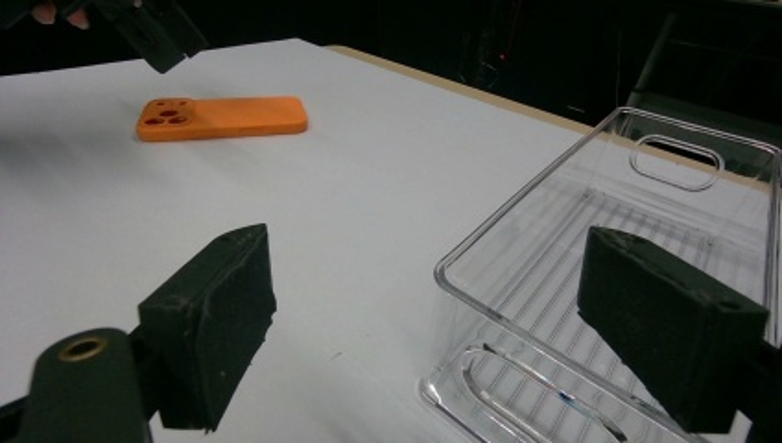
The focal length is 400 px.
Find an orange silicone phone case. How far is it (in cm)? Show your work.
Position in the image: (177, 119)
Opposite edges: (139, 120), (306, 117)
Size in pixels = √((306 - 139)² + (120 - 117)²) = 167 px
Real size ≈ 15.0 cm
Distance = focal length × real size / size in pixels = 400 × 15.0 / 167 = 35.9 cm
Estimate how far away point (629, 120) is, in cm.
29.7
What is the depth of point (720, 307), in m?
0.064
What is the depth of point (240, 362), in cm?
7.5
